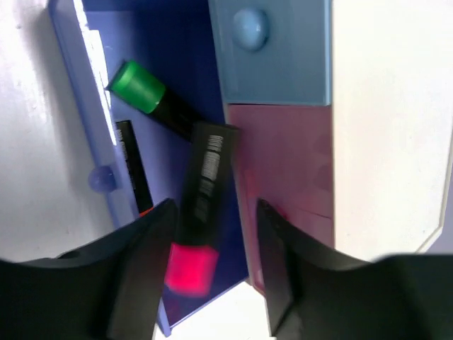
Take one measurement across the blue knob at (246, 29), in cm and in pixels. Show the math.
Actual span ≈ 1.8 cm
Opposite edges: (233, 29), (268, 29)
Span in the image = 268 - 233 = 35 px
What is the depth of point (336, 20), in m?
0.108
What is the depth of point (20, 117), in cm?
18.0
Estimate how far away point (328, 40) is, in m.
0.110
